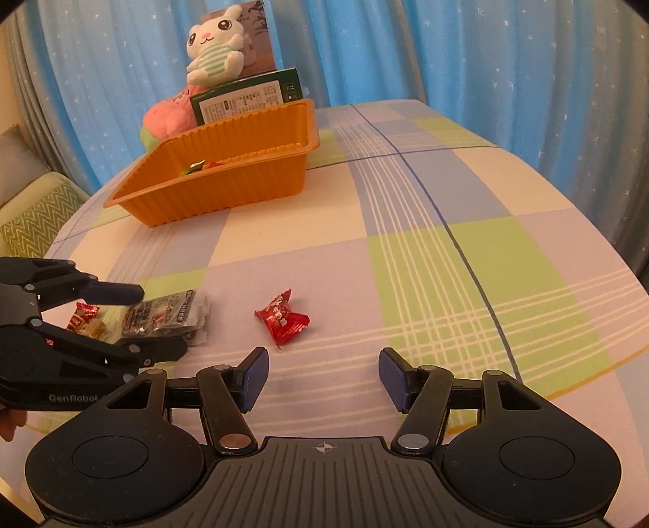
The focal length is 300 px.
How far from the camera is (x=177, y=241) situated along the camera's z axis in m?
0.312

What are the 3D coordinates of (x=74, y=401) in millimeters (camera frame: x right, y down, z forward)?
(-117, 57, 98)

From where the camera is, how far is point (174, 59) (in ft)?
2.236

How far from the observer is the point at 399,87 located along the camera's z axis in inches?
26.77

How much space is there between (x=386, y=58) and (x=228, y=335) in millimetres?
801

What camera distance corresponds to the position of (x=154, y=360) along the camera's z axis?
0.560 feet

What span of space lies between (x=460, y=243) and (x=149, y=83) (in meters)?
1.080

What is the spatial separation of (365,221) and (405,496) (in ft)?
0.836

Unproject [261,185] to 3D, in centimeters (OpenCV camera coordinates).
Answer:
(-6.8, -10.4, 31.7)

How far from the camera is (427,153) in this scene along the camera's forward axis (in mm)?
371

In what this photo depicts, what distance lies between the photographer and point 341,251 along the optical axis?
251 mm

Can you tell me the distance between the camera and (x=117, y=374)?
0.427 feet

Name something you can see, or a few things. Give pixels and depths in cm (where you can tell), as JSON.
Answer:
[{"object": "plush rabbit", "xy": [214, 42], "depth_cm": 41.4}, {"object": "green box", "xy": [247, 99], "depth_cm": 46.5}, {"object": "green cushion", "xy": [34, 215]}]

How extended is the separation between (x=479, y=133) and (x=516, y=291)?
755 millimetres

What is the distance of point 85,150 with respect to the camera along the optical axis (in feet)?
3.295

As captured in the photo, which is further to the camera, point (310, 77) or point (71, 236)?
point (310, 77)

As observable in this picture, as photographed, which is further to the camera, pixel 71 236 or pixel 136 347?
pixel 71 236

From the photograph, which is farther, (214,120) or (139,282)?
(214,120)
